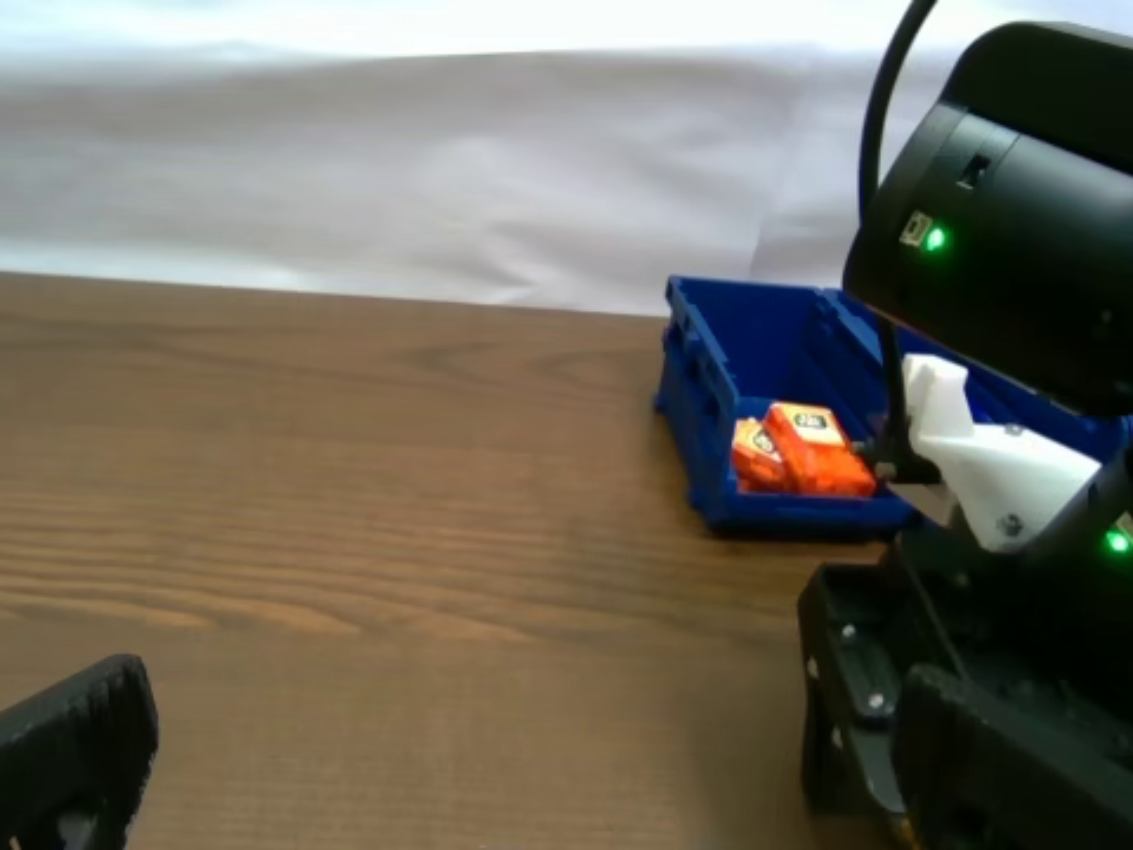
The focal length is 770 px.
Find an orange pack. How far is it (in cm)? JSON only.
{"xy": [824, 471], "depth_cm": 37.6}
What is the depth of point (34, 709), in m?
0.08
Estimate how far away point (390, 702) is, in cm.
29.2
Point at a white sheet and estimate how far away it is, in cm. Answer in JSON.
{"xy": [515, 152], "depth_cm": 53.6}
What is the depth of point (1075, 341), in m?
0.14
